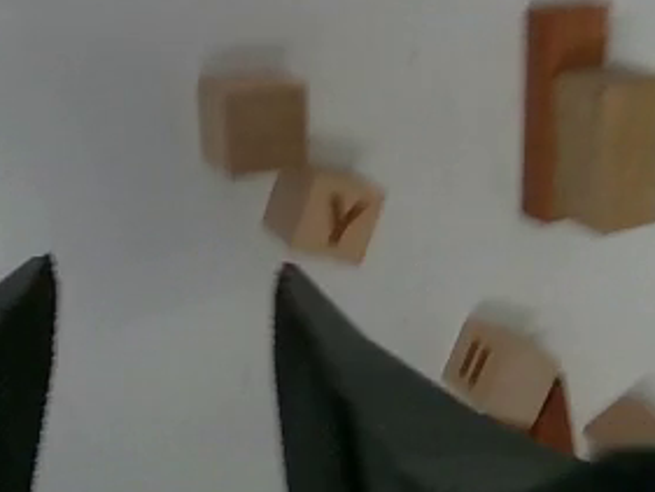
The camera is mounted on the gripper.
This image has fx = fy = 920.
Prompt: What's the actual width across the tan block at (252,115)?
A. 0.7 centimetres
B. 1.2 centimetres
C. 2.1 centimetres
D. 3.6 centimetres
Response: D. 3.6 centimetres

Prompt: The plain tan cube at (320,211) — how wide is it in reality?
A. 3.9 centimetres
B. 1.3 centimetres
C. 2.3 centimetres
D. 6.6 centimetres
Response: A. 3.9 centimetres

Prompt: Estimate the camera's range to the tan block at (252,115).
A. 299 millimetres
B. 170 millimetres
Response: A. 299 millimetres

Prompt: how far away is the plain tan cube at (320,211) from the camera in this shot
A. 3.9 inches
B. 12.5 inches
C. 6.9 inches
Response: B. 12.5 inches

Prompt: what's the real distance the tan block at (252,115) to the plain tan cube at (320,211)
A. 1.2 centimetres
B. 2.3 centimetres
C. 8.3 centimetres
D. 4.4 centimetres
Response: D. 4.4 centimetres

